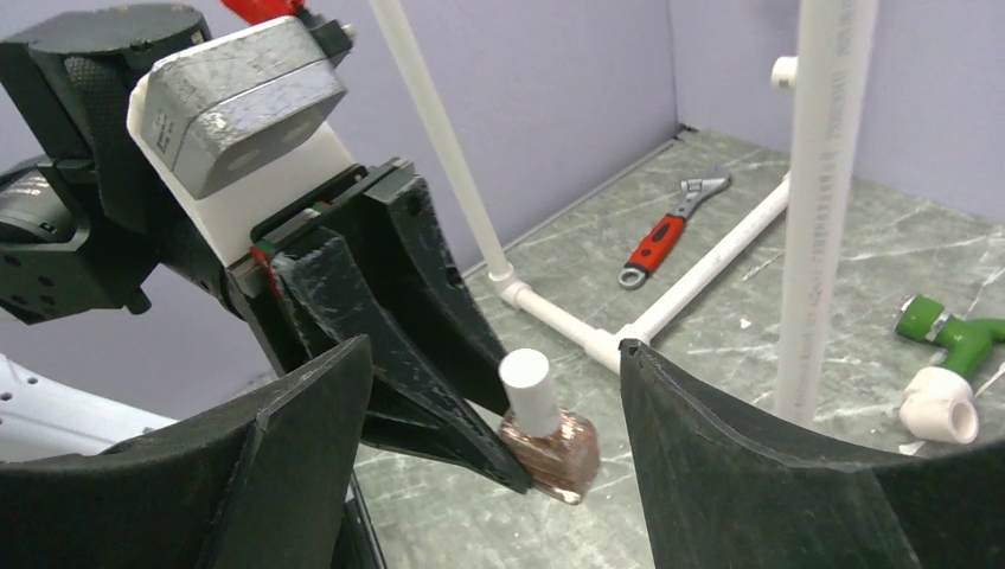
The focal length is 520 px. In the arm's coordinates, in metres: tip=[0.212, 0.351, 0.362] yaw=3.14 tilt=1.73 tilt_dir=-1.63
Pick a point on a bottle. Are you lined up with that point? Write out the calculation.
Bottle: pixel (545, 433)
Spot straight below the gripper: (517, 395)
Offset right in the picture ≈ 0.003 m
Offset up in the picture ≈ 0.000 m
Picture right, in the arm's axes = (cos(yaw), sin(yaw)) = (cos(3.14), sin(3.14)) = (-1.000, 0.002)
Picture up, in the arm's axes = (-sin(yaw), cos(yaw)) = (-0.002, -1.000)
Move = offset right · picture right + offset up · picture up = 0.003 · (-1.000, 0.002) + 0.000 · (-0.002, -1.000) = (-0.003, 0.000) m
Goal = tip + move = (0.212, 0.351) + (-0.003, 0.000) = (0.209, 0.351) m
Length of the move = √((-0.003)² + 0.000²) = 0.003 m
Lined up (within 0.02 m)? 0.003 < 0.02, so yes
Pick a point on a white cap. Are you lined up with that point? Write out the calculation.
White cap: pixel (525, 366)
Spot straight below the gripper: (517, 395)
Offset right in the picture ≈ 0.004 m
Offset up in the picture ≈ 0.007 m
Picture right, in the arm's axes = (cos(yaw), sin(yaw)) = (cos(3.14), sin(3.14)) = (-1.000, 0.002)
Picture up, in the arm's axes = (-sin(yaw), cos(yaw)) = (-0.002, -1.000)
Move = offset right · picture right + offset up · picture up = 0.004 · (-1.000, 0.002) + 0.007 · (-0.002, -1.000) = (-0.004, -0.007) m
Goal = tip + move = (0.212, 0.351) + (-0.004, -0.007) = (0.208, 0.344) m
Length of the move = √((-0.004)² + (-0.007)²) = 0.008 m
Lined up (within 0.02 m)? 0.008 < 0.02, so yes
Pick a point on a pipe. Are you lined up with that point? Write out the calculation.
Pipe: pixel (825, 65)
Spot straight below the gripper: (517, 395)
Offset right in the picture ≈ 0.136 m
Offset up in the picture ≈ 0.103 m
Picture right, in the arm's axes = (cos(yaw), sin(yaw)) = (cos(3.14), sin(3.14)) = (-1.000, 0.002)
Picture up, in the arm's axes = (-sin(yaw), cos(yaw)) = (-0.002, -1.000)
Move = offset right · picture right + offset up · picture up = 0.136 · (-1.000, 0.002) + 0.103 · (-0.002, -1.000) = (-0.136, -0.103) m
Goal = tip + move = (0.212, 0.351) + (-0.136, -0.103) = (0.076, 0.248) m
Length of the move = √((-0.136)² + (-0.103)²) = 0.171 m
Lined up (within 0.02 m)? 0.171 ≥ 0.02, so no
